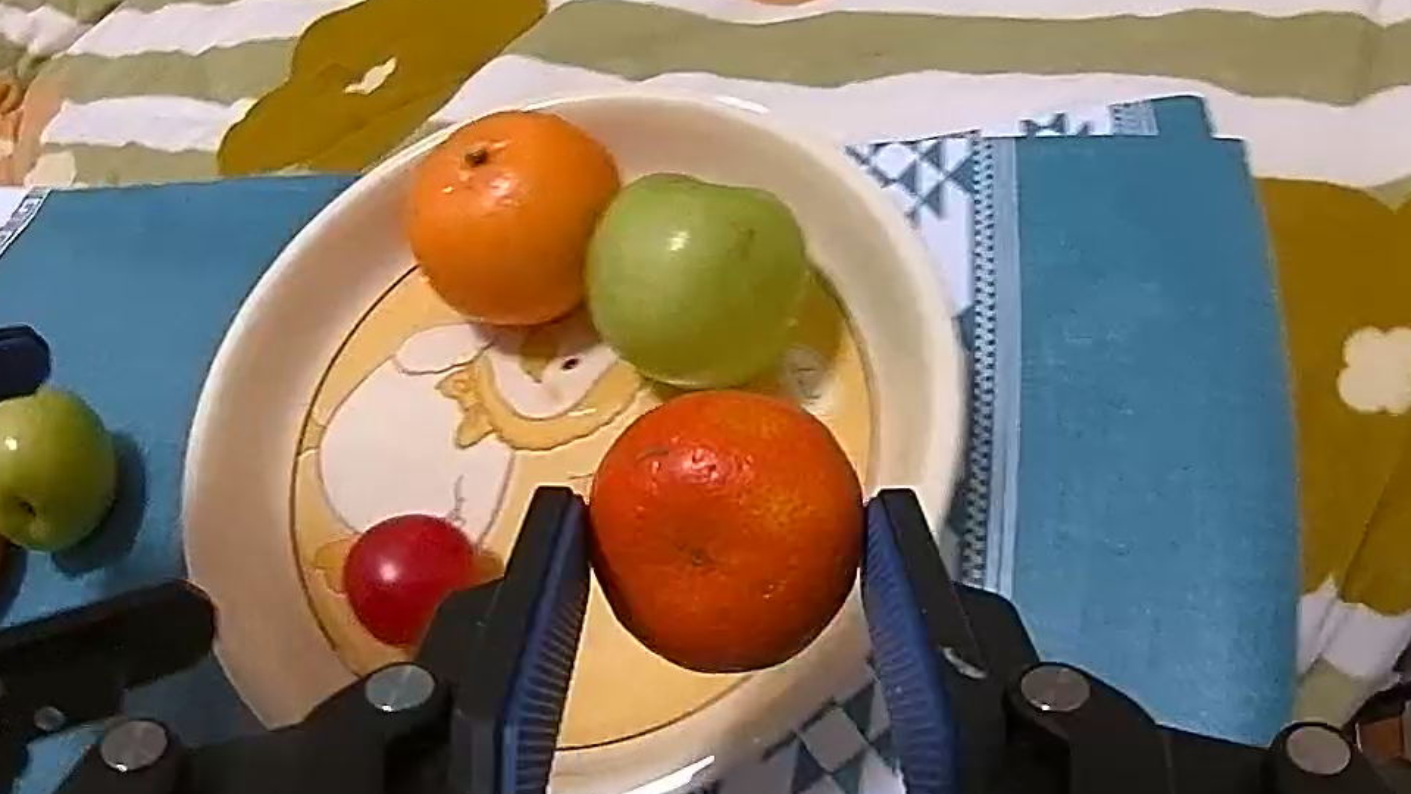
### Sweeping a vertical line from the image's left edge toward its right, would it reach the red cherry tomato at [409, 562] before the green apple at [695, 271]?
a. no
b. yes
b

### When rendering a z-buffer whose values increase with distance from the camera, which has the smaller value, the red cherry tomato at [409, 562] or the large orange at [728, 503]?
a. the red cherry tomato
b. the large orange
b

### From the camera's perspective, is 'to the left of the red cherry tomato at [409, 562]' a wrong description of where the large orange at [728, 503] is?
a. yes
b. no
a

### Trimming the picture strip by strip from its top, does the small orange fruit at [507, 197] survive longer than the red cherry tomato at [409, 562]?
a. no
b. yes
a

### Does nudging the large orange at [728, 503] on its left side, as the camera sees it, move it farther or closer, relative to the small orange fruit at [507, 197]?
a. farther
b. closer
a

